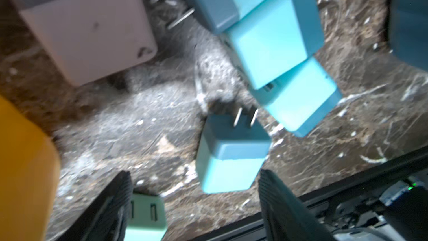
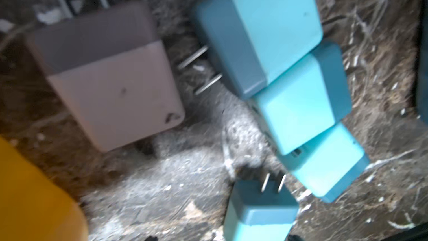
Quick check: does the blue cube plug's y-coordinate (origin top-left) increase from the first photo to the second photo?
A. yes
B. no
A
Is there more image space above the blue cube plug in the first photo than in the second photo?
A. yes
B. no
B
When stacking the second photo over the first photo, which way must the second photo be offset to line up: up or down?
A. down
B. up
B
